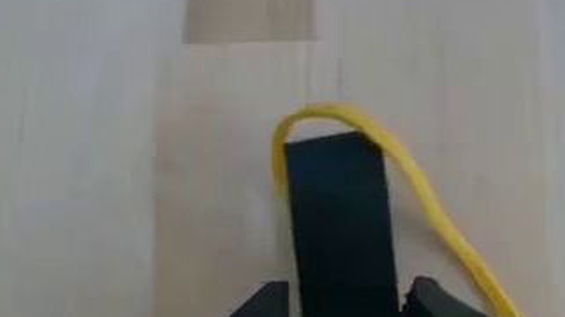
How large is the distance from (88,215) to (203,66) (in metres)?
0.044

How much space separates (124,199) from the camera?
0.434 feet

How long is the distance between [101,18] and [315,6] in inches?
2.02

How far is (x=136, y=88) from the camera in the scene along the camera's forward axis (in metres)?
0.137

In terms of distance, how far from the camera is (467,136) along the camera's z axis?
127 millimetres

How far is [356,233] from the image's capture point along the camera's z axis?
0.106 metres

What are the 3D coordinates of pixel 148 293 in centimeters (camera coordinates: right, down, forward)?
(-3.0, 3.1, 12.8)

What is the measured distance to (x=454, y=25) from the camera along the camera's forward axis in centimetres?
13.2

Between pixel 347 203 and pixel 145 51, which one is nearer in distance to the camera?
pixel 347 203

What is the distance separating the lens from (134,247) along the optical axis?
130 mm

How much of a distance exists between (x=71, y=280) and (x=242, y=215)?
0.042 m

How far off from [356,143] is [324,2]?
0.043 meters

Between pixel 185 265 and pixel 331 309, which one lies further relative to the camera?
pixel 185 265

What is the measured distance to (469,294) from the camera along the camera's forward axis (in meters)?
0.121

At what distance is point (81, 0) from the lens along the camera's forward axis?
0.142 meters

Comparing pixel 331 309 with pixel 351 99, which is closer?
pixel 331 309

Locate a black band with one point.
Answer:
(340,270)

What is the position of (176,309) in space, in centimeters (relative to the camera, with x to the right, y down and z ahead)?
(-2.4, 3.4, 12.7)
